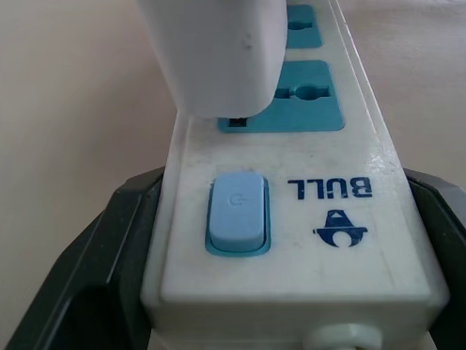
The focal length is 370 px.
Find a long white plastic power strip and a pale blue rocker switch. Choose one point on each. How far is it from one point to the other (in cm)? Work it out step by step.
Long white plastic power strip: at (317, 206), depth ~ 7.7 cm
Pale blue rocker switch: at (238, 210), depth ~ 7.4 cm
Offset in the image plane ~ 1.6 cm
Depth offset = 7.7 - 7.4 = 0.3 cm
Distance = sqrt(offset in the image plane**2 + depth offset**2) = sqrt(1.6**2 + 0.3**2) = 1.6 cm
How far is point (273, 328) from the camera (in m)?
0.07
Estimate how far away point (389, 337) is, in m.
0.07
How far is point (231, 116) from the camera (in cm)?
8.5
